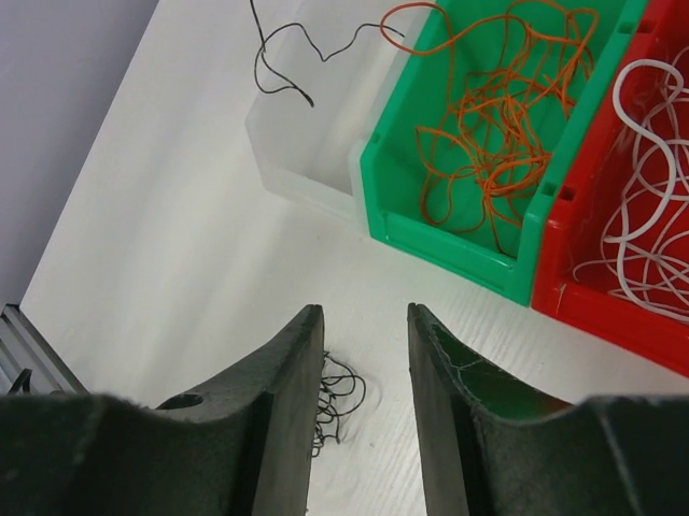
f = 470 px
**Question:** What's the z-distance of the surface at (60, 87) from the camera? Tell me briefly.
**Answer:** 25.0 inches, roughly.

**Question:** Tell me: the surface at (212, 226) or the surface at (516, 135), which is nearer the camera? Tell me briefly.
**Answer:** Pretty sure it's the surface at (516, 135).

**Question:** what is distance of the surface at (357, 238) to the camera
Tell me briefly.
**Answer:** Approximately 14.9 inches.

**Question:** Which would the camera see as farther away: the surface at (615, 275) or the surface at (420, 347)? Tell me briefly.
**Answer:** I think the surface at (615, 275).

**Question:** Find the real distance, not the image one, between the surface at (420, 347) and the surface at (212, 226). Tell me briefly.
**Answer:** Around 15.7 inches, point to point.

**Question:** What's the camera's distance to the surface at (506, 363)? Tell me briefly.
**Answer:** Estimated at 11.5 inches.

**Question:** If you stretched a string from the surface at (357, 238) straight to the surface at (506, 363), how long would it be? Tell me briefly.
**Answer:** My estimate is 6.0 inches.

